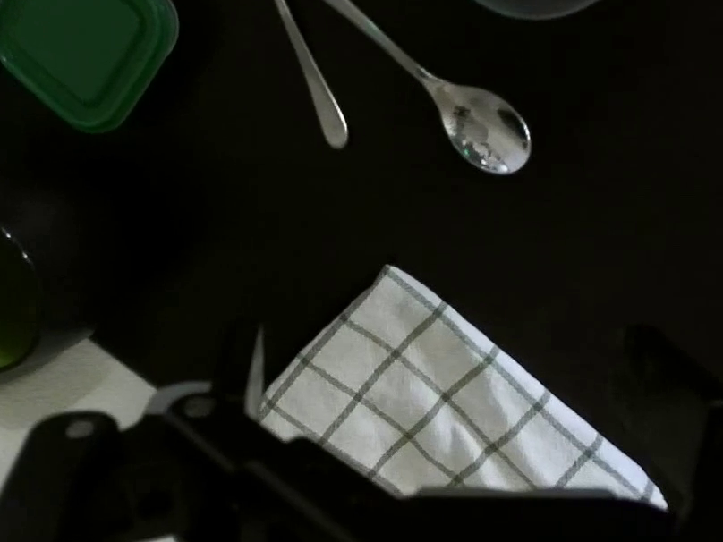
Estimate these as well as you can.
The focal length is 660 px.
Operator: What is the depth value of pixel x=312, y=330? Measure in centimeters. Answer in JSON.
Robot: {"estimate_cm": 40.8}
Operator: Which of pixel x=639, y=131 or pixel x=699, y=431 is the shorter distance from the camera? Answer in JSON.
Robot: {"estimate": "pixel x=699, y=431"}
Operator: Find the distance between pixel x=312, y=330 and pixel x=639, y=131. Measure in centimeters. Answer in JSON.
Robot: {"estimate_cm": 21.1}
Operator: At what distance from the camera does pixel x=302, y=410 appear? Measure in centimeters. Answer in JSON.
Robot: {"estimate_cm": 39.9}
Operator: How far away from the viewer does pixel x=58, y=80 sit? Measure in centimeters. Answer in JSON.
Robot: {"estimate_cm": 34.7}
